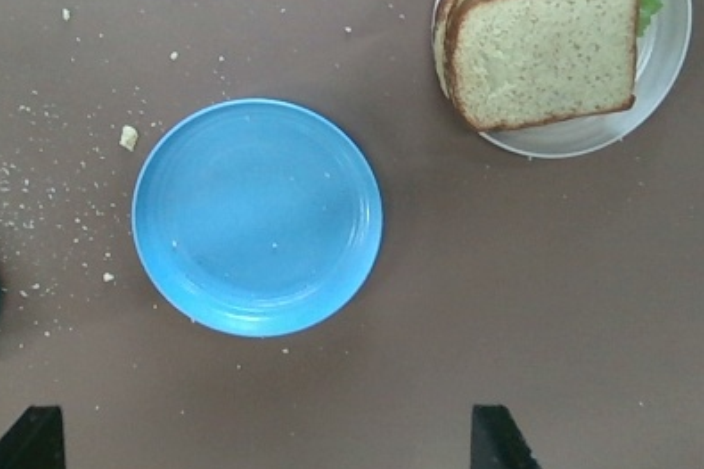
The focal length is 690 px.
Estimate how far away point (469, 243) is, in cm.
57.9
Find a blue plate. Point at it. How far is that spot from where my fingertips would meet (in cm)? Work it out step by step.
Where the fingertips would meet: at (271, 420), depth: about 16.4 cm
Blue plate: at (255, 216), depth: about 56.5 cm
Forward = object depth - fingertip depth = 56.5 - 16.4 = 40.1 cm
Right of the fingertips: about -3.8 cm
Down from the fingertips: about -1.6 cm
Straight-line distance = sqrt(forward^2 + right^2 + down^2) = sqrt(40.1^2 + (-3.8)^2 + (-1.6)^2) = 40.3 cm
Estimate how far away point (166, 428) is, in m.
0.615
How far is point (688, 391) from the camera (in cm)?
61.7
